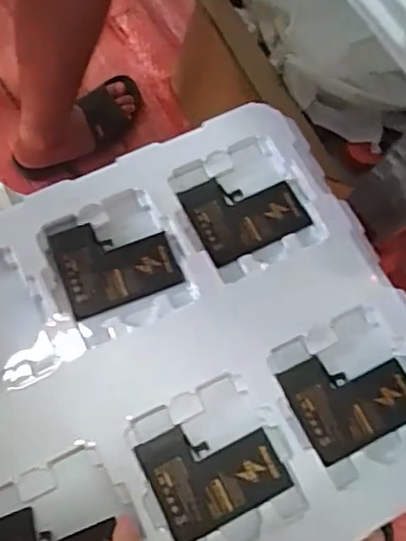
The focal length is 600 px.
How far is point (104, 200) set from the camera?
1.323 feet

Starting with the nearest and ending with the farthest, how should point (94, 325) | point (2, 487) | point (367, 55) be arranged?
point (2, 487) → point (94, 325) → point (367, 55)

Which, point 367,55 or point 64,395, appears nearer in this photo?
point 64,395

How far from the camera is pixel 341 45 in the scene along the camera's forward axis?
0.708m

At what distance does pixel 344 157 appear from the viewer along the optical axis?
2.447 feet

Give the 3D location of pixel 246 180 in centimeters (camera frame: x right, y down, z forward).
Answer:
(3.0, -6.5, 42.6)

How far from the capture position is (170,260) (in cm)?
40.3

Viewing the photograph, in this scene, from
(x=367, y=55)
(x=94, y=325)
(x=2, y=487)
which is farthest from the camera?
(x=367, y=55)

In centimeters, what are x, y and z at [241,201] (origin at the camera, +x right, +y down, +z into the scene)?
(2.6, -5.0, 42.2)

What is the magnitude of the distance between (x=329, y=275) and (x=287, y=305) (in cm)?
3.6

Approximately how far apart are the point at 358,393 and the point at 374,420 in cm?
1.8

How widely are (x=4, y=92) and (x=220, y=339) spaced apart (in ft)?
2.622

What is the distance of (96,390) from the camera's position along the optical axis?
373mm

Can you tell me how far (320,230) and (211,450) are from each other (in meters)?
0.162

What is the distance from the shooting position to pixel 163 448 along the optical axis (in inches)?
14.58

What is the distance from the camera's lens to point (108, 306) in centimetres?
38.9

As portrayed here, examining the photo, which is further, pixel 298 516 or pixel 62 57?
pixel 62 57

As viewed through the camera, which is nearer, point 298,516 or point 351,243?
point 298,516

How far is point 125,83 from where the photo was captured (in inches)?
40.36

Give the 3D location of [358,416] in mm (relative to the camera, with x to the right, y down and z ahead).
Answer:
(95, 89, 390)

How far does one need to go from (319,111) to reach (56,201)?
0.448m

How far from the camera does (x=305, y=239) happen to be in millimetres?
415
